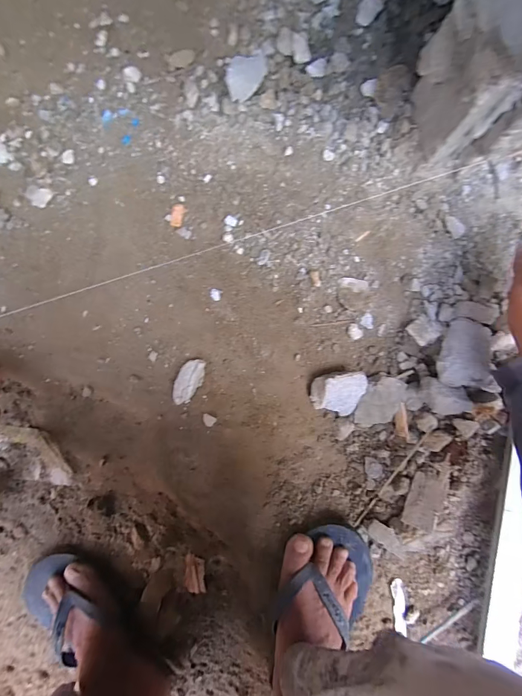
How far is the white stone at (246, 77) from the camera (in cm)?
40.5
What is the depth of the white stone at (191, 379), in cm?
42.4
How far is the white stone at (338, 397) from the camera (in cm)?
42.1
